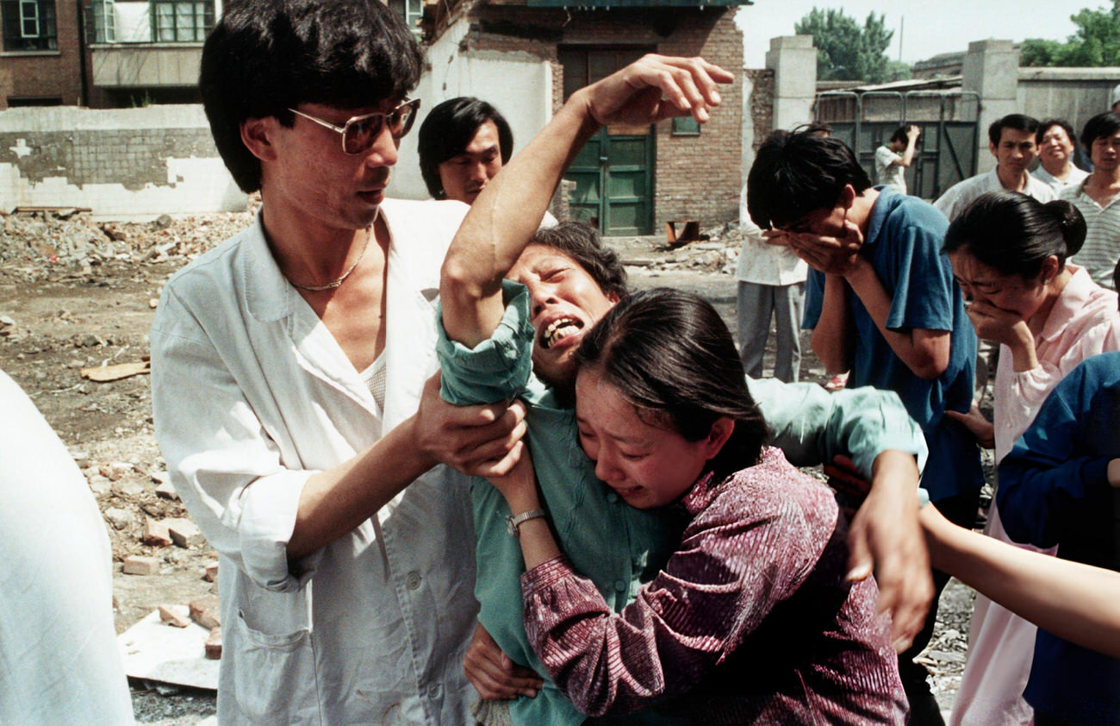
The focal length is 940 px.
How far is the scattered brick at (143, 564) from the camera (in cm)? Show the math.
Edge pixels: (122, 564), (159, 567)
Physical size ≈ 18.5 cm
Size in pixels = sqrt((159 - 122)^2 + (567 - 564)^2) = 37 px
Depth = focal length * physical size / size in pixels = 940 * 18.5 / 37 = 470.0 cm
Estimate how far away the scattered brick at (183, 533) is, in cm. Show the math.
Edge pixels: (162, 520), (204, 540)
Physical size ≈ 24.7 cm
Size in pixels = sqrt((204 - 162)^2 + (540 - 520)^2) = 47 px
Depth = focal length * physical size / size in pixels = 940 * 24.7 / 47 = 494.0 cm
